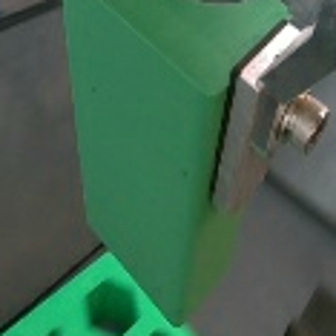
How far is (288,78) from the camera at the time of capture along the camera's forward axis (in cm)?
10.4

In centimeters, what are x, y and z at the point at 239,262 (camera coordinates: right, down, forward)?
(8.7, 8.7, 55.4)

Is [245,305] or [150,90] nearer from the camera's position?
[150,90]

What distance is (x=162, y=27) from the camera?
11.8 centimetres

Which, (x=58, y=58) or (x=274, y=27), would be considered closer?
(x=274, y=27)

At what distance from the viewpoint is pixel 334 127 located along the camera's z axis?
0.640 meters

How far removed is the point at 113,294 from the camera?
447 millimetres

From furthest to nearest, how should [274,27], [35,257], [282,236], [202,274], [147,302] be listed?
[282,236] → [35,257] → [147,302] → [202,274] → [274,27]

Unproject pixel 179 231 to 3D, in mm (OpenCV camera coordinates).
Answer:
(3, 15, 143)

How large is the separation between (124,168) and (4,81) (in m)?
0.349

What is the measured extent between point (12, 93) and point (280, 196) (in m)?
0.378

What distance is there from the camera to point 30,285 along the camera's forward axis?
17.98 inches

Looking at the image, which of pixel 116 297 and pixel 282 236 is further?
pixel 282 236

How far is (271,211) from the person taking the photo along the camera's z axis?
62.4cm

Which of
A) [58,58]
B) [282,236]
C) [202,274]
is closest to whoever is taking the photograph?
[202,274]

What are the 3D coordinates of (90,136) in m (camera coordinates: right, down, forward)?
(-0.028, -0.008, 0.160)

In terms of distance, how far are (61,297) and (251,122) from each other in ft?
1.133

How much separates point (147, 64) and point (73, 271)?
40.6 centimetres

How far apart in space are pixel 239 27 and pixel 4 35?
1.314 feet

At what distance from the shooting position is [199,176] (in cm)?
12.5

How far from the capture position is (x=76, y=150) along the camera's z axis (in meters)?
0.509

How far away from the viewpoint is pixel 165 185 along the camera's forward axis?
0.450 feet

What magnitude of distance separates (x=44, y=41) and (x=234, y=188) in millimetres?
417
